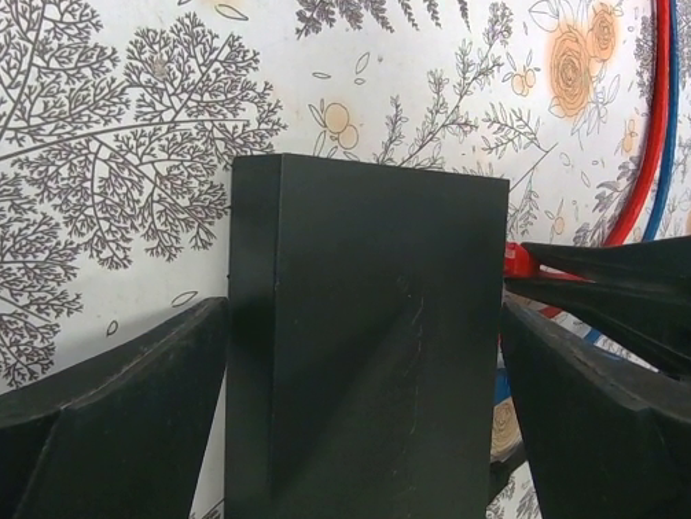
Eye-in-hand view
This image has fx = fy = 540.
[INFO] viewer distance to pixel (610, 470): 8.1 cm
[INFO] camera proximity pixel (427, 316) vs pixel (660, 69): pixel (427, 316)
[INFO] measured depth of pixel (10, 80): 11.8 cm
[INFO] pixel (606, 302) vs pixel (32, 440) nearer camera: pixel (32, 440)
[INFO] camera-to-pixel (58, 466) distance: 7.1 cm
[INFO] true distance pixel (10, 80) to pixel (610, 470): 13.9 cm
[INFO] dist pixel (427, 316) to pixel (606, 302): 7.3 cm
